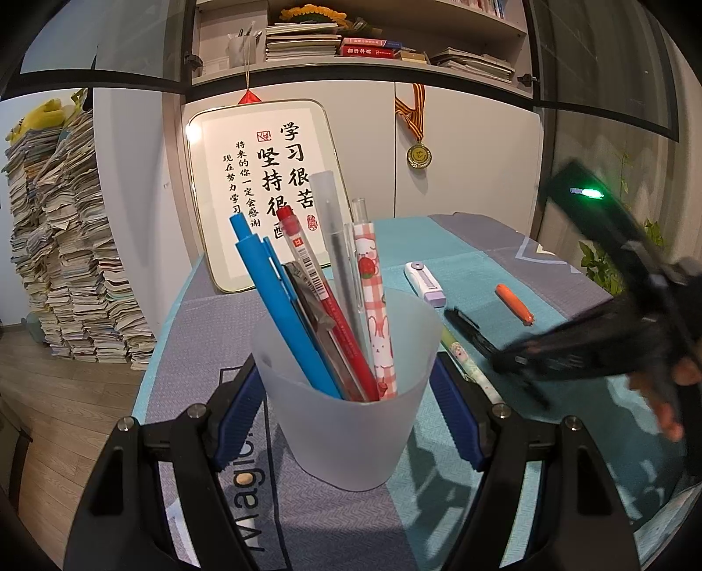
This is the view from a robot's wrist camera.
Estimate depth: the surface at (170,159).
A) 158.8 cm B) 85.4 cm C) 45.9 cm
C) 45.9 cm
Tell me how far into the scene the surface at (526,177) sits, measured from the camera.
A) 69.7 cm B) 236.2 cm C) 128.3 cm D) 434.8 cm
A) 69.7 cm
depth of the surface at (355,195)
A) 64.9 cm B) 39.9 cm
A) 64.9 cm
What's the depth of the surface at (466,141) in this frame?
A) 31.2 cm B) 121.0 cm C) 15.8 cm D) 61.4 cm
D) 61.4 cm
Order the surface at (181,304) and the surface at (374,467) by distance to the camera: which is closest?
A) the surface at (181,304) B) the surface at (374,467)
B) the surface at (374,467)
